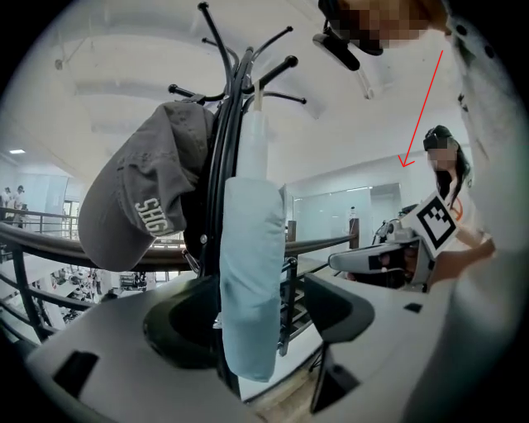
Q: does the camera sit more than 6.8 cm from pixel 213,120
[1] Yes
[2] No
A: 1
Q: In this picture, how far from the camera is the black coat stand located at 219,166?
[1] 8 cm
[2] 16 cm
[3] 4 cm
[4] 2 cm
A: 2
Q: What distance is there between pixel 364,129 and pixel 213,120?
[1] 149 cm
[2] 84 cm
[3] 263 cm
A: 3
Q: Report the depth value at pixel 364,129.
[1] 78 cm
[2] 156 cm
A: 2
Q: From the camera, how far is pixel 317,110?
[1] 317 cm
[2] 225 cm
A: 2
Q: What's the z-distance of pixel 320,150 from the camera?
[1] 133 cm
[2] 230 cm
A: 2
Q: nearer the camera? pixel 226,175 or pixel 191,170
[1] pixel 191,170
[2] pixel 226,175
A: 1
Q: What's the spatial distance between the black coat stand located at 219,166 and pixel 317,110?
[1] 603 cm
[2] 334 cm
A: 2
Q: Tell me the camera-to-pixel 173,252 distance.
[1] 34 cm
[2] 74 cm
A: 1
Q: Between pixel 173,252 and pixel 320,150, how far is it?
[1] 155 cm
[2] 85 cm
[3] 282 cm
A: 3
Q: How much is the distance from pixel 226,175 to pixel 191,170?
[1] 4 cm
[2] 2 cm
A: 1
